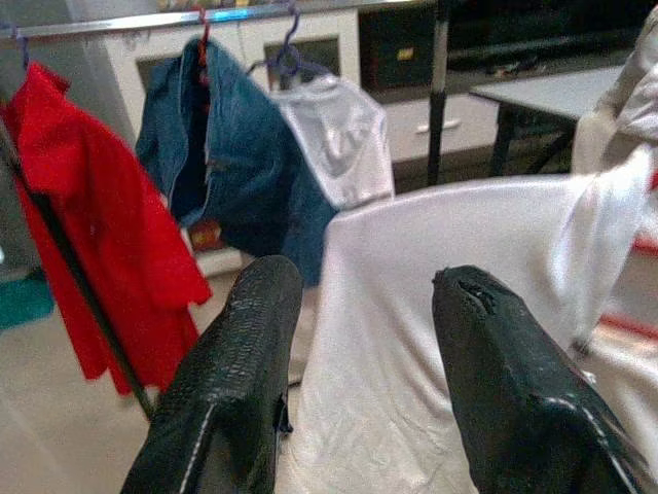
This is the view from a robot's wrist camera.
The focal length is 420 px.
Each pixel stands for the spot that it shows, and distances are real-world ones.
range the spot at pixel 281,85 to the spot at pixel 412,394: 595 millimeters
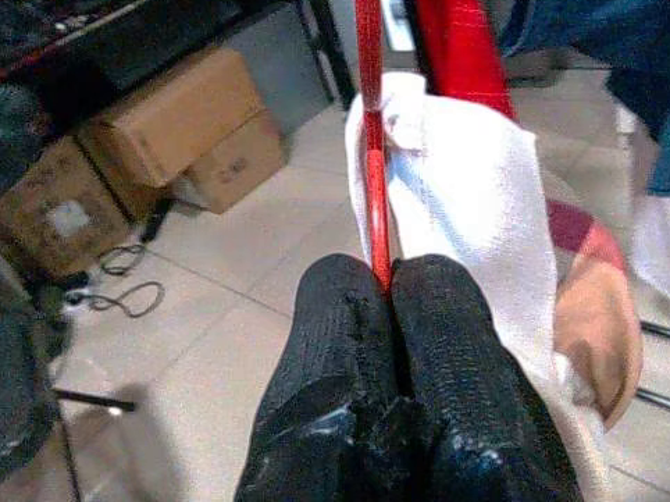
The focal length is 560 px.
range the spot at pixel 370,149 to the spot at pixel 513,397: 59 millimeters
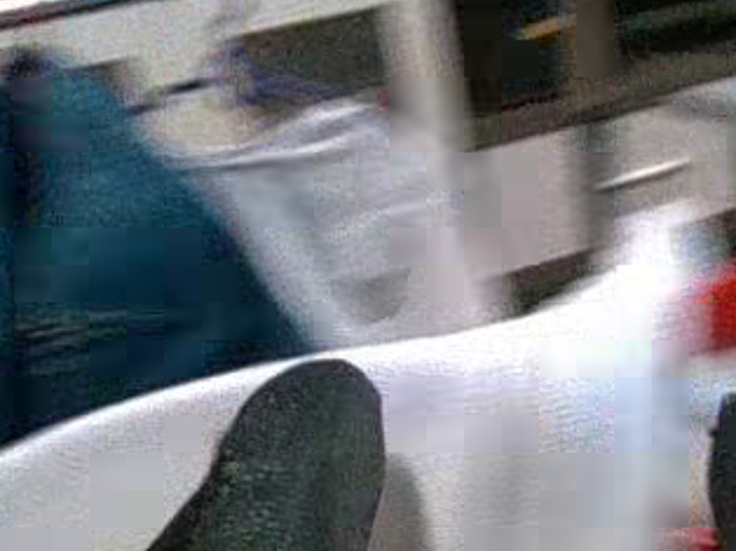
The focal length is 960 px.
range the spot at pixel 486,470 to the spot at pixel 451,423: 7 millimeters
